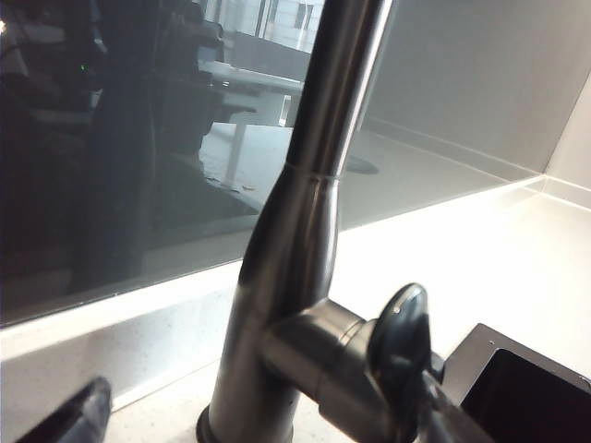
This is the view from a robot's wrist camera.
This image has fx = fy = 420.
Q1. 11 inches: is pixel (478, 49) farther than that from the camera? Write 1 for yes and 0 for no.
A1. 1

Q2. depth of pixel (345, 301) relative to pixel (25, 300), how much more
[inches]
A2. 7.7 inches

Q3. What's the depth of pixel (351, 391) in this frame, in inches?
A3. 5.9 inches

